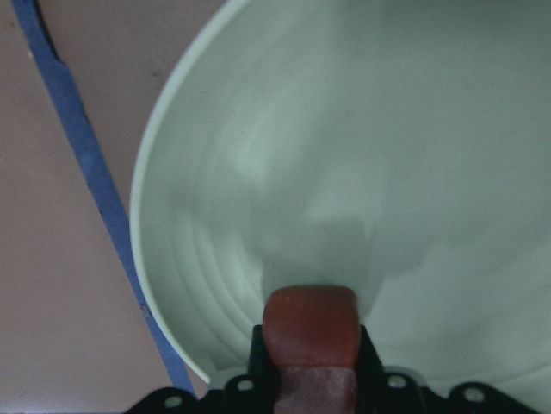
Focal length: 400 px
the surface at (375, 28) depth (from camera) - 10.4 cm
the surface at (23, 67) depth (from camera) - 12.0 cm
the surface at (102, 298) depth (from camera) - 17.2 cm
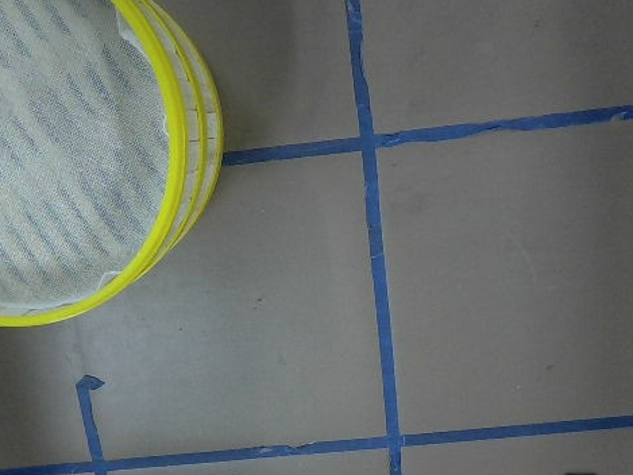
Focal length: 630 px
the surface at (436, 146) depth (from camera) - 45.5 cm
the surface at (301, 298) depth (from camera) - 48.1 cm
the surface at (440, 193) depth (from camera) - 46.1 cm
